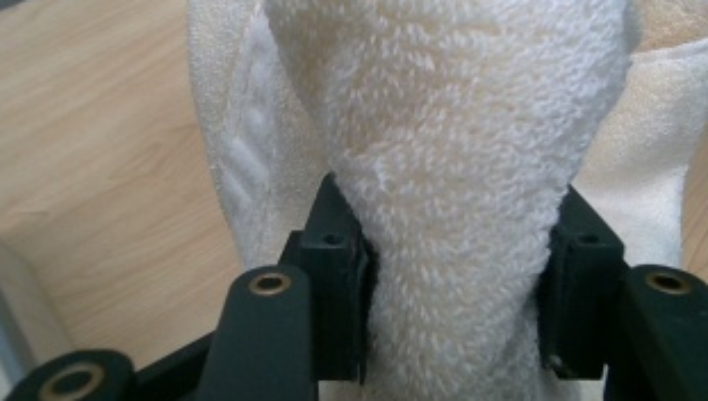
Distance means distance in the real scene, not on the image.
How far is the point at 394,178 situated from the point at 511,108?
2.1 cm

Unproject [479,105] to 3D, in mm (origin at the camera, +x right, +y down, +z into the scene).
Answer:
(19, -15, 74)

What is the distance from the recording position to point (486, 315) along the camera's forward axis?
0.075 metres

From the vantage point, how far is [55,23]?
0.373 m

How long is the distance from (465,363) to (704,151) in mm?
324

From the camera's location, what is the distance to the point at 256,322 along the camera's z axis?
0.213 ft

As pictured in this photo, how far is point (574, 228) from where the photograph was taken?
0.077 meters

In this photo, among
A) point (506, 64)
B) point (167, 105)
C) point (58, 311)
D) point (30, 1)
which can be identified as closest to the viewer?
point (506, 64)

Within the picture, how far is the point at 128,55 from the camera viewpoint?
1.170 feet

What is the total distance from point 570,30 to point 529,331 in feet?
0.159

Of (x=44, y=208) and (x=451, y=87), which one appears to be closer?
(x=451, y=87)

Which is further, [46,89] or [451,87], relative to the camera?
[46,89]

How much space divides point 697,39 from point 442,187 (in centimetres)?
14.4

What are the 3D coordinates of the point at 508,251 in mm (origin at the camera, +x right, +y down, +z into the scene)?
(24, 8, 75)

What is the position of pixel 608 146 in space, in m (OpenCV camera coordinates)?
(0.083, -0.017, 0.154)

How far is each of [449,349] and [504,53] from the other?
4.6 cm

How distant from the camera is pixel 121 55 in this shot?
357 mm

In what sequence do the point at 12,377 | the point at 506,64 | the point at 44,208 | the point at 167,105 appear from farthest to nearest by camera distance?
the point at 167,105 → the point at 44,208 → the point at 12,377 → the point at 506,64

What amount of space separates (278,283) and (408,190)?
0.024 meters

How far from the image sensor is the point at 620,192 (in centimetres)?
15.7

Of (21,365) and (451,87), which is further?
(21,365)

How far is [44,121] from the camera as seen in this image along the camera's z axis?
1.088 ft

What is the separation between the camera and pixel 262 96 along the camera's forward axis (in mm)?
140
